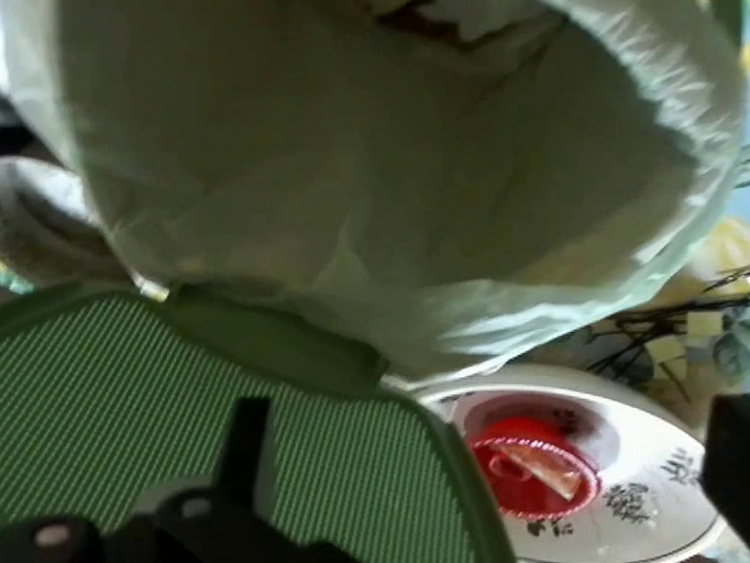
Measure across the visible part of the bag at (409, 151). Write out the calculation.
True size ≈ 27.5 cm
Edges: (54, 151), (736, 151)
Apparent size = 736 - 54 = 682 px
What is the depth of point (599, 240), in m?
0.351
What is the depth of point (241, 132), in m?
0.408
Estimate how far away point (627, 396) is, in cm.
66.5
